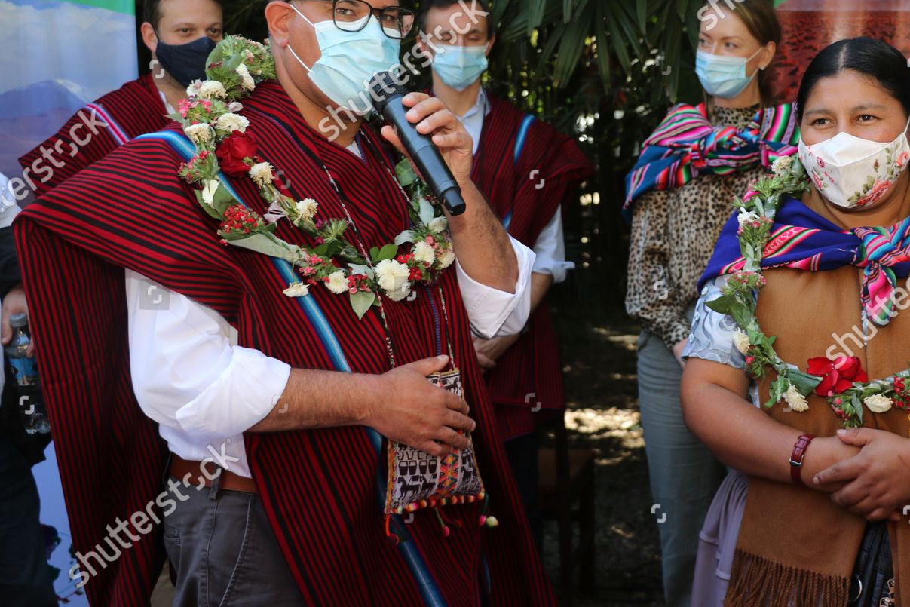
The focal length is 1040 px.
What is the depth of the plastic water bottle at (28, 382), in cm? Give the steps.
Edges: (11, 315), (37, 436)
Physical size ≈ 31.4 cm
Size in pixels = sqrt((37 - 11)^2 + (436 - 315)^2) = 124 px
Depth = focal length * physical size / size in pixels = 1040 * 31.4 / 124 = 263.4 cm
